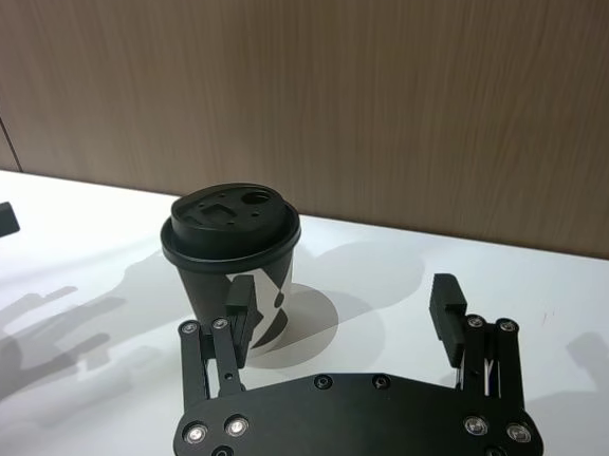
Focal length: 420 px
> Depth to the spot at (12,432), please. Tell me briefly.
Roughly 26.0 cm from the viewpoint.
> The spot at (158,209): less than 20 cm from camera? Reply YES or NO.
NO
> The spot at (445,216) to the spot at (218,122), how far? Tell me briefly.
I'd say 26.0 cm.
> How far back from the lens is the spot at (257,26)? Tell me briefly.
Around 39.1 cm.
